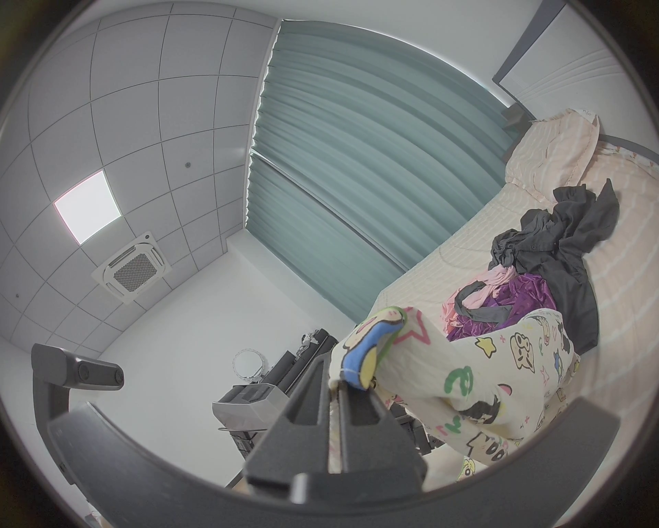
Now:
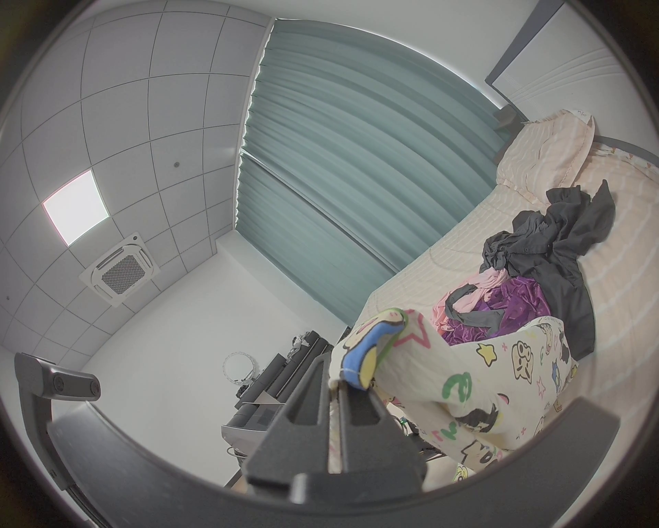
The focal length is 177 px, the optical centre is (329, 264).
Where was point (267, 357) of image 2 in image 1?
[276, 354]
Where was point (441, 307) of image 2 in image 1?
[451, 304]
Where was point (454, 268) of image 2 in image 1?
[463, 266]
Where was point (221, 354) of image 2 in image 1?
[231, 350]
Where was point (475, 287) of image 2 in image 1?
[483, 284]
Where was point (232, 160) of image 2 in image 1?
[243, 160]
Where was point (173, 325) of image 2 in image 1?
[184, 322]
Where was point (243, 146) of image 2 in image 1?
[253, 147]
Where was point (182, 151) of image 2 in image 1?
[193, 151]
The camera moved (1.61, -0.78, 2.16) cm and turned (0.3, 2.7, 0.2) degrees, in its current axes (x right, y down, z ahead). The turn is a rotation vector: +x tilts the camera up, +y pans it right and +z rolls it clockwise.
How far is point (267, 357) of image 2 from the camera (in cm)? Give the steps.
Match in image 1: (276, 354)
Lens distortion: too large to triangulate
Estimated depth ≈ 263.7 cm
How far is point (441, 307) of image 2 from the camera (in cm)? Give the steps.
Match in image 1: (451, 304)
Lens distortion: too large to triangulate
Estimated depth ≈ 65.0 cm
